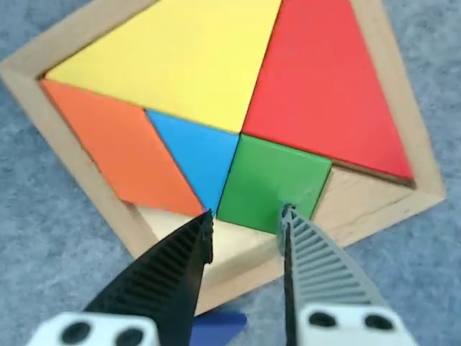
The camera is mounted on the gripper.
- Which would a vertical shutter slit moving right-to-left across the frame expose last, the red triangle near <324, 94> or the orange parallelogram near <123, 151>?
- the orange parallelogram
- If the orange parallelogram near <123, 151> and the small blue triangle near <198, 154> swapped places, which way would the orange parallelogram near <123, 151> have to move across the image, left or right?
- right
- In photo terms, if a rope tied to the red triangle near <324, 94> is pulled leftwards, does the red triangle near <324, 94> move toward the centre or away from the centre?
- toward the centre
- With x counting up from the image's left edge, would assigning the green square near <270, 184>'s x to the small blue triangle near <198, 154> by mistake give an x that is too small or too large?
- too large
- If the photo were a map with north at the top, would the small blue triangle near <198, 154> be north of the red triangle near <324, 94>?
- no
